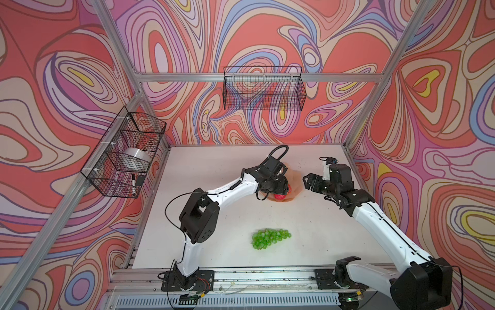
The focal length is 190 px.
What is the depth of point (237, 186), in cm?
57.6
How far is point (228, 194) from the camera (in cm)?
54.9
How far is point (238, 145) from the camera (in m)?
1.277
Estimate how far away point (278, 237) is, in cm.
82.2
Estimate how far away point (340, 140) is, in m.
1.290
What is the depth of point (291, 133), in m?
1.226
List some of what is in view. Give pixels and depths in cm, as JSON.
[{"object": "green fake grape bunch", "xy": [263, 238], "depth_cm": 80.9}]
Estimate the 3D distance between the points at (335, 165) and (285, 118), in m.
0.563
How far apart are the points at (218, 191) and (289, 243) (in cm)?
49.3
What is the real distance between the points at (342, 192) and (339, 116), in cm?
68.2
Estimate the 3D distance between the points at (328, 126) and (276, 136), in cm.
32.9
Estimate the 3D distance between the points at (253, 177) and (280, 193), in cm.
20.2
